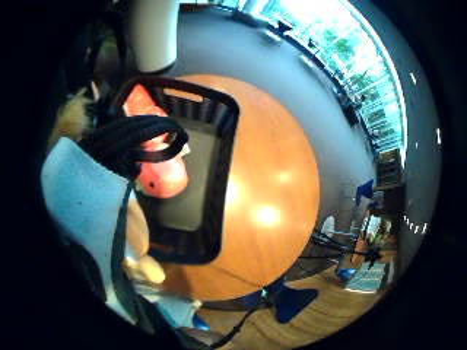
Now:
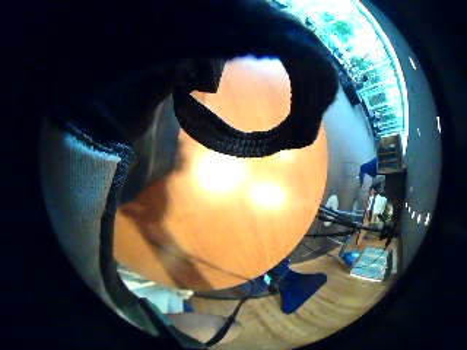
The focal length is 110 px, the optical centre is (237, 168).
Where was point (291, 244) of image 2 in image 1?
[283, 268]
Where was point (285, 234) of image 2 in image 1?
[279, 262]
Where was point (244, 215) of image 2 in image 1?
[252, 252]
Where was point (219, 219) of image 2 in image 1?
[235, 256]
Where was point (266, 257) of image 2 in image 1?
[265, 278]
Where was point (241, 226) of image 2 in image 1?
[249, 259]
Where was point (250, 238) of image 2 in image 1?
[254, 266]
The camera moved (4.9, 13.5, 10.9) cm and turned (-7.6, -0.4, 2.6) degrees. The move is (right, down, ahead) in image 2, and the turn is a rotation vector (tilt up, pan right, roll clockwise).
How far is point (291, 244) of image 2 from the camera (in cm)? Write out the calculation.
Same point in image 1: (283, 268)
Lens distortion: too large to triangulate
Depth ≈ 29.0 cm
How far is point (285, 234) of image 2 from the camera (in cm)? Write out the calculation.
Same point in image 1: (279, 262)
Lens distortion: too large to triangulate
Depth ≈ 28.3 cm
